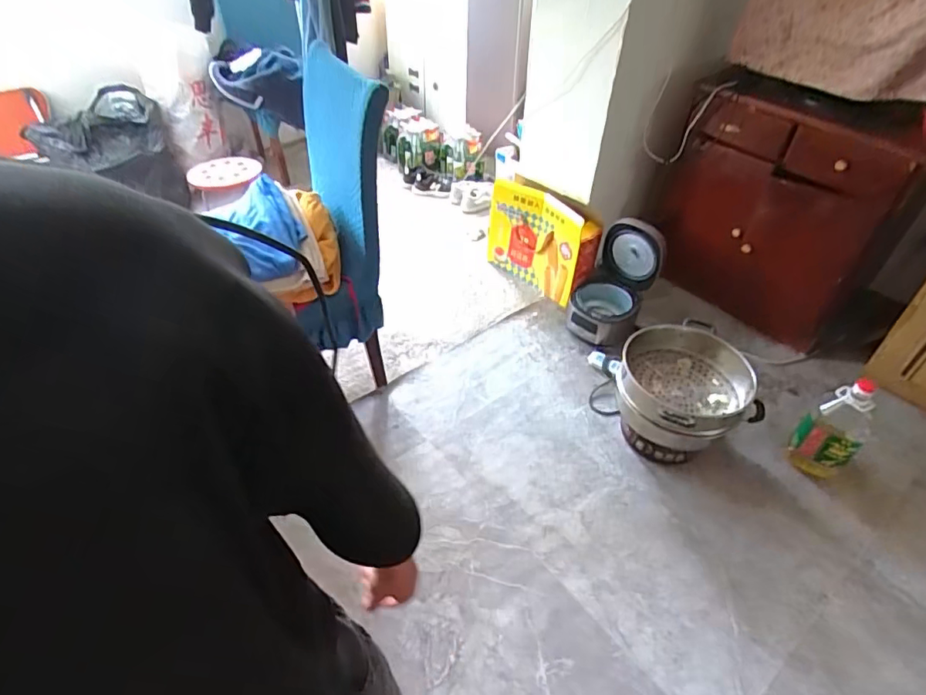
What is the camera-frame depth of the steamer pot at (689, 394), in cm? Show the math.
Opposite edges: (617, 404), (764, 405)
Real size parallel to the image plane ≈ 43.7 cm
Apparent size = √((764 − 617)² + (405 − 404)²) = 147 px
Focal length ≈ 540 px
Depth = focal length × real size ÷ apparent size = 540 × 43.7 ÷ 147 = 160.5 cm
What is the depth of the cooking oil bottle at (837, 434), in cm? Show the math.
Opposite edges: (792, 465), (877, 387)
Real size parallel to the image plane ≈ 33.5 cm
Apparent size = √((877 − 792)² + (465 − 387)²) = 115 px
Depth = focal length × real size ÷ apparent size = 540 × 33.5 ÷ 115 = 157.3 cm
